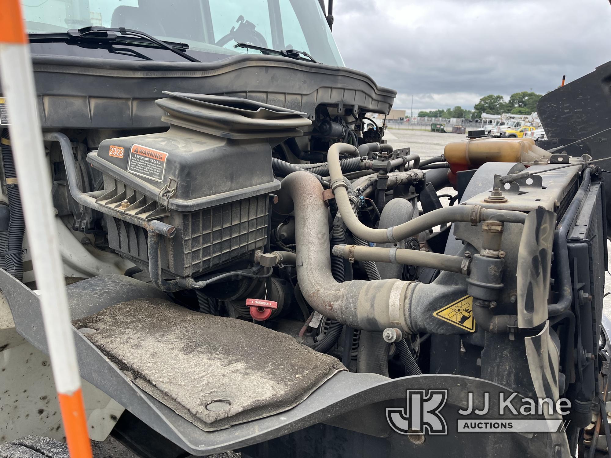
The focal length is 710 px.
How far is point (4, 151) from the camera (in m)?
2.054
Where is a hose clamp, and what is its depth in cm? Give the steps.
Position in the image: (399, 305)
Edges: (398, 280), (399, 328)
Apparent span = sqrt((399 - 398)^2 + (328 - 280)^2) = 48 px
Physical span: about 12.8 cm
Depth = focal length * physical span / apparent span = 710 * 12.8 / 48 = 189.3 cm
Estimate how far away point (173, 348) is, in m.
1.810
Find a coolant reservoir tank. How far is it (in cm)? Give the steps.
Position in the image: (491, 154)
Edges: (444, 156), (550, 152)
Apparent span = sqrt((550 - 444)^2 + (156 - 152)^2) = 106 px
Physical span: about 41.3 cm
Depth = focal length * physical span / apparent span = 710 * 41.3 / 106 = 276.6 cm
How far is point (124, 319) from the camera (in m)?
1.949
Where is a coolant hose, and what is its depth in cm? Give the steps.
Position in the image: (413, 223)
Edges: (336, 196), (523, 223)
Apparent span = sqrt((523 - 336)^2 + (223 - 196)^2) = 189 px
Physical span: about 49.9 cm
Depth = focal length * physical span / apparent span = 710 * 49.9 / 189 = 187.5 cm
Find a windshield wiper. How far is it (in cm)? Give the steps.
Position in the image: (127, 31)
Edges: (68, 30), (200, 61)
Apparent span = sqrt((200 - 68)^2 + (61 - 30)^2) = 136 px
Physical span: about 41.7 cm
Depth = focal length * physical span / apparent span = 710 * 41.7 / 136 = 217.7 cm
